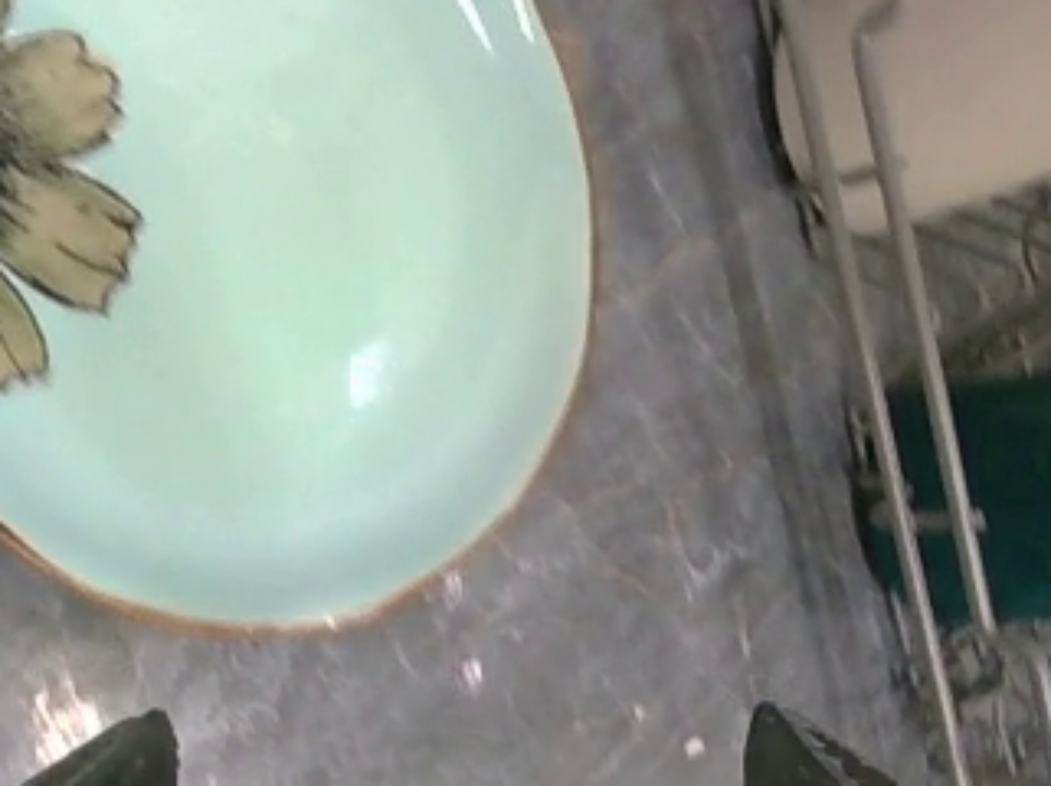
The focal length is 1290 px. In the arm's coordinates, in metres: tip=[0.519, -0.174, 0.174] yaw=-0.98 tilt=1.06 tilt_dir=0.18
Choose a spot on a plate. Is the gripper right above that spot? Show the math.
Plate: pixel (188, 165)
Where the gripper would land: (39, 700)
Gap right in the image ≈ 0.029 m
Gap up in the image ≈ 0.122 m
Image right, in the arm's axes = (cos(yaw), sin(yaw)) = (cos(-0.98), sin(-0.98)) = (0.557, -0.830)
Image up, in the arm's axes = (-sin(yaw), cos(yaw)) = (0.830, 0.557)
Move = gap right * image right + gap up * image up = 0.029 * (0.557, -0.830) + 0.122 * (0.830, 0.557) = (0.117, 0.044) m
Target = tip + move = (0.519, -0.174) + (0.117, 0.044) = (0.636, -0.130) m
Length of the move = sqrt(0.117^2 + 0.044^2) = 0.125 m
Lined up (within 0.02 m)? 0.125 >= 0.02, so no
